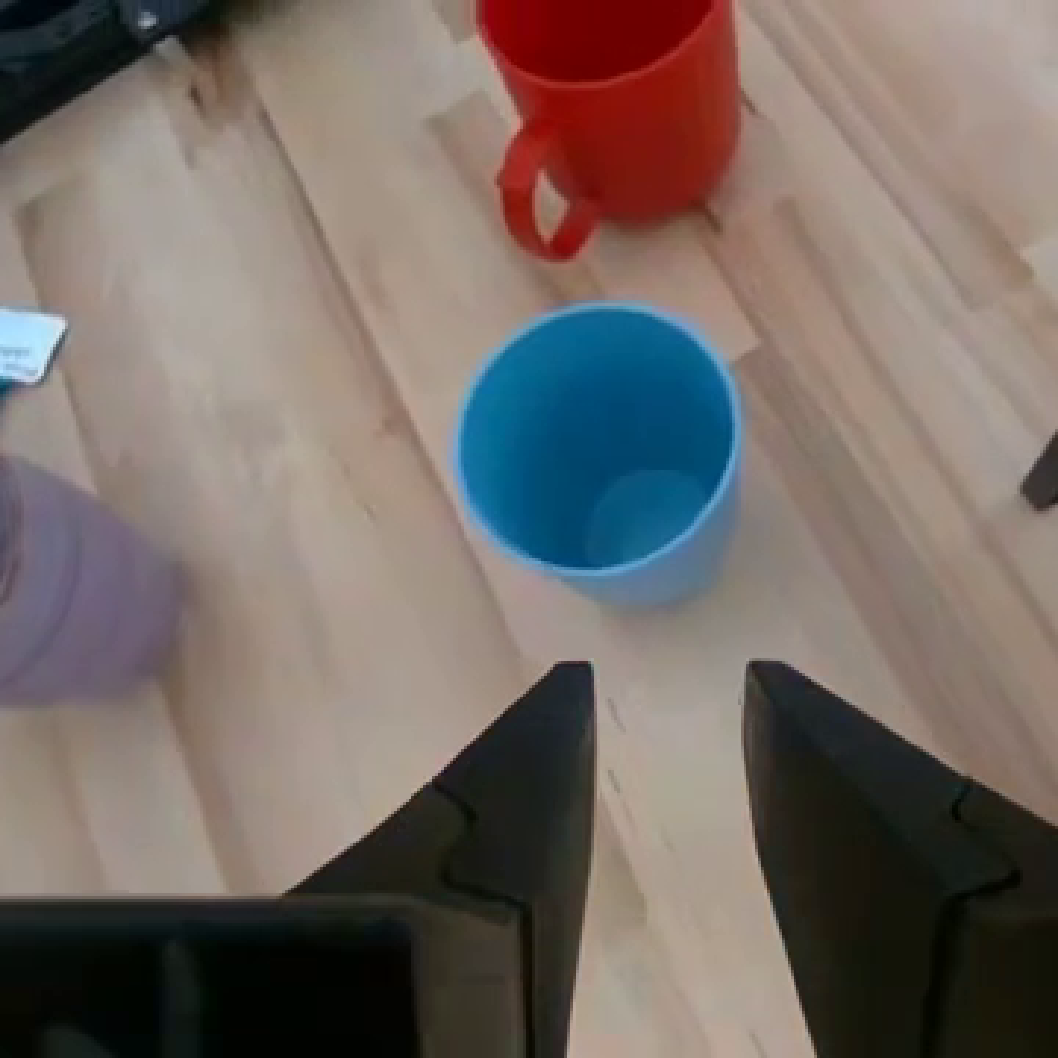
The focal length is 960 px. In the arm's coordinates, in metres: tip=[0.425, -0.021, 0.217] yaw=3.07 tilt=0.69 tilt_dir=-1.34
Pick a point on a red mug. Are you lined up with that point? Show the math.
Red mug: at (653, 72)
Spot straight below the gripper: (784, 787)
Error right in the image ≈ -0.024 m
Error up in the image ≈ 0.215 m
Image right, in the arm's axes = (cos(yaw), sin(yaw)) = (cos(3.07), sin(3.07)) = (-0.997, 0.072)
Image up, in the arm's axes = (-sin(yaw), cos(yaw)) = (-0.072, -0.997)
Move = error right × image right + error up × image up = -0.024 × (-0.997, 0.072) + 0.215 × (-0.072, -0.997) = (0.008, -0.216) m
Target = tip + move = (0.425, -0.021) + (0.008, -0.216) = (0.433, -0.237) m
Distance to move = √(0.008² + (-0.216)²) = 0.216 m
Lined up (within 0.02 m)? 0.216 ≥ 0.02, so no
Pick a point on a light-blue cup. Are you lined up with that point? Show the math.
Light-blue cup: at (603, 415)
Spot straight below the gripper: (784, 787)
Error right in the image ≈ -0.049 m
Error up in the image ≈ 0.117 m
Image right, in the arm's axes = (cos(yaw), sin(yaw)) = (cos(3.07), sin(3.07)) = (-0.997, 0.072)
Image up, in the arm's axes = (-sin(yaw), cos(yaw)) = (-0.072, -0.997)
Move = error right × image right + error up × image up = -0.049 × (-0.997, 0.072) + 0.117 × (-0.072, -0.997) = (0.040, -0.120) m
Target = tip + move = (0.425, -0.021) + (0.040, -0.120) = (0.465, -0.141) m
Distance to move = √(0.040² + (-0.120)²) = 0.126 m
Lined up (within 0.02 m)? 0.126 ≥ 0.02, so no
